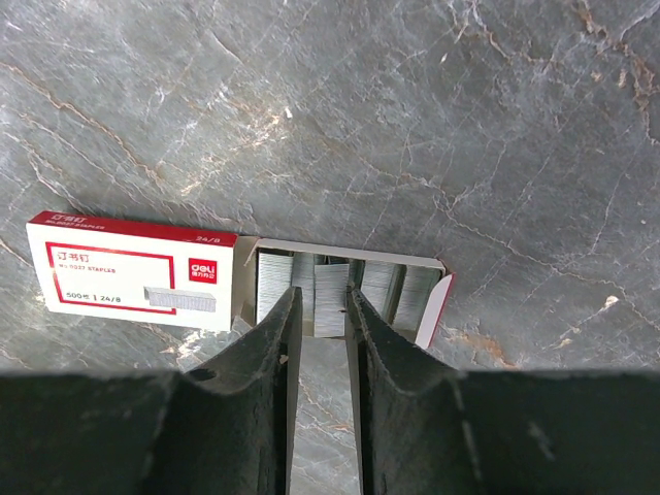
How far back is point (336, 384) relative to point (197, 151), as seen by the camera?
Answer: Roughly 5.9 cm.
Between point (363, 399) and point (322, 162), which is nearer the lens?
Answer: Point (363, 399).
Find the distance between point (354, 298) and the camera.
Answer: Roughly 13.3 cm.
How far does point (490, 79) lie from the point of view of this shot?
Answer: Roughly 11.6 cm.
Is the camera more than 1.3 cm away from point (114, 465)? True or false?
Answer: True.
